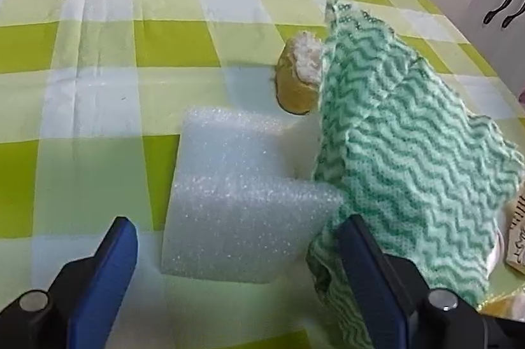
Please check if the white foam block at (x=236, y=198)'s width goes beyond 2.6 cm.
yep
Where along the depth axis is the green zigzag cloth at (x=408, y=173), counting from the camera?
about 12.4 cm
